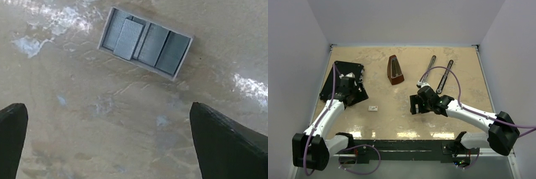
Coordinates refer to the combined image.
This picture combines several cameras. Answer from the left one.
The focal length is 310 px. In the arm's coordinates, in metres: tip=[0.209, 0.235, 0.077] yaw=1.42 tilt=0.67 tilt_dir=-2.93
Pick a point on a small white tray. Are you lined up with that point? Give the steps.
Small white tray: pixel (145, 44)
Spot straight below the gripper: (135, 74)
Offset right in the image: about 0.009 m
Offset up in the image: about 0.024 m
Image right, in the arm's axes = (cos(yaw), sin(yaw)) = (cos(1.42), sin(1.42)) = (0.150, 0.989)
Image up, in the arm's axes = (-sin(yaw), cos(yaw)) = (-0.989, 0.150)
Move = offset right * image right + offset up * image up = 0.009 * (0.150, 0.989) + 0.024 * (-0.989, 0.150) = (-0.022, 0.013) m
Goal = tip + move = (0.209, 0.235) + (-0.022, 0.013) = (0.187, 0.248) m
Length of the move = sqrt((-0.022)^2 + 0.013^2) = 0.026 m
Lined up (within 0.02 m)? 0.026 >= 0.02, so no
